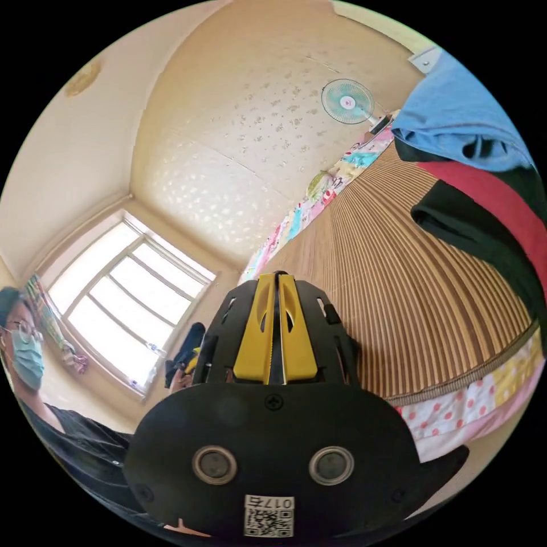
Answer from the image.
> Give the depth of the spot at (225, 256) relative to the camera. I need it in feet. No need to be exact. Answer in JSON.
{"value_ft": 9}
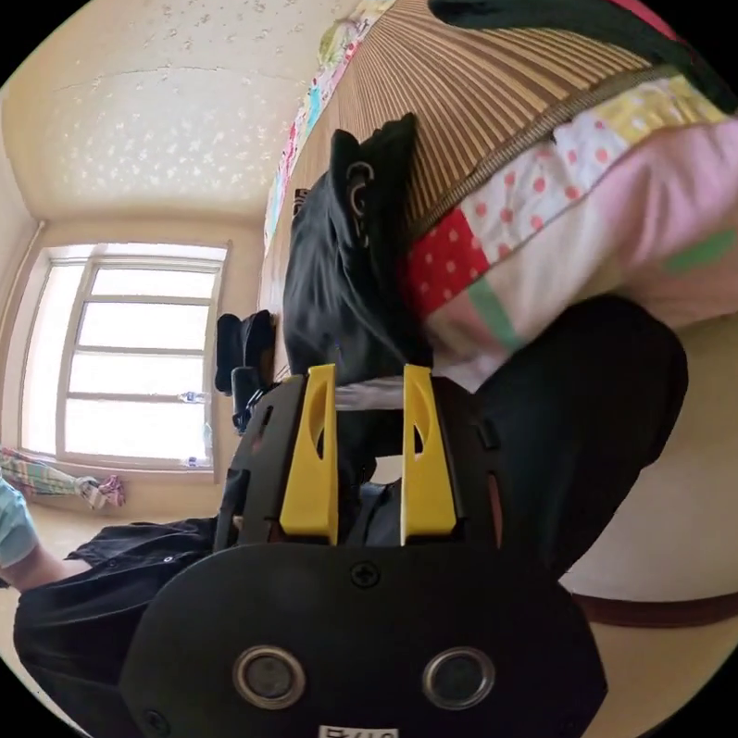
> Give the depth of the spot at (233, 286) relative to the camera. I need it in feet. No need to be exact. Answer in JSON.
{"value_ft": 7}
